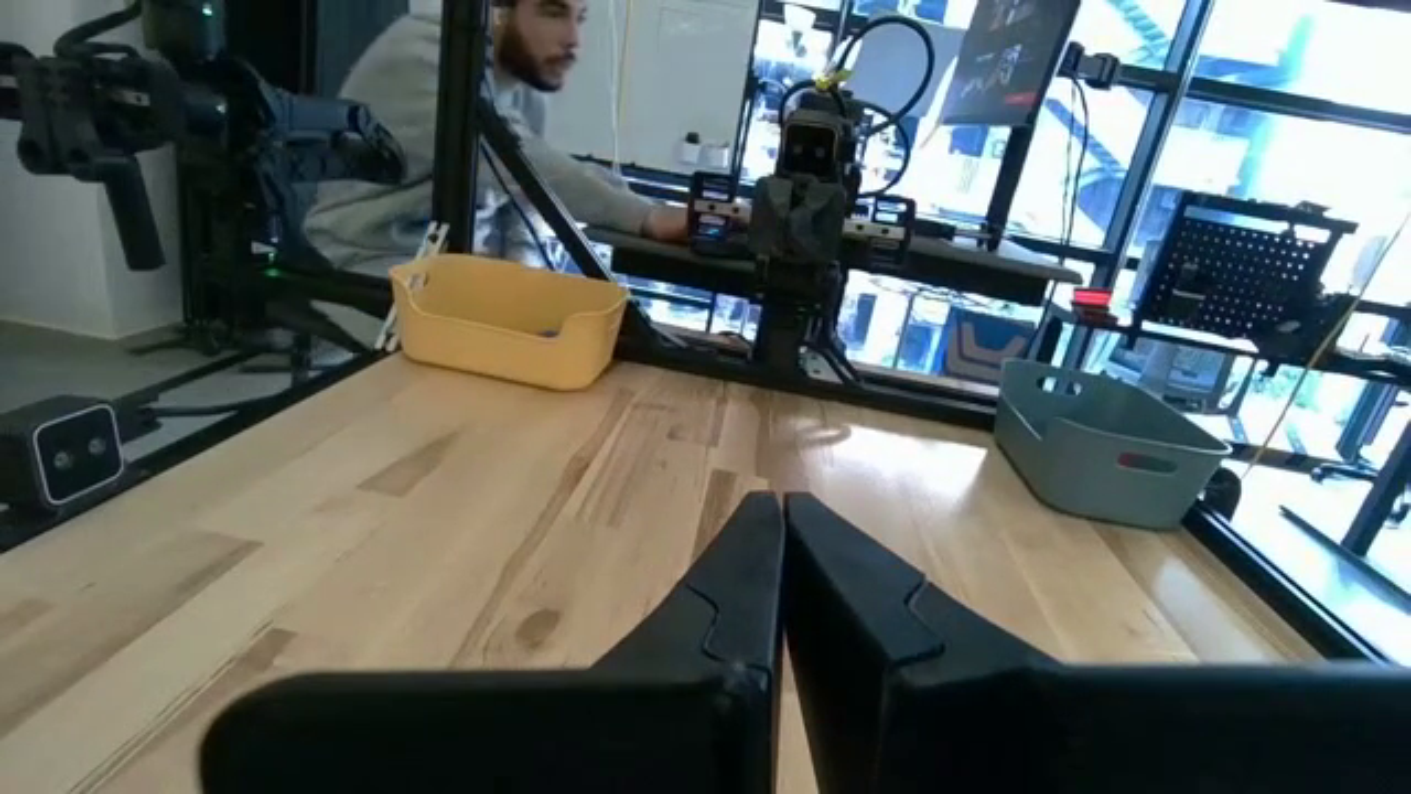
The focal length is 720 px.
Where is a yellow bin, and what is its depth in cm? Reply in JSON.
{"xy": [508, 334], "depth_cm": 62.5}
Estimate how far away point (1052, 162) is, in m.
3.347
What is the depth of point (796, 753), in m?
0.307
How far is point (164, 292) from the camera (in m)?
2.648
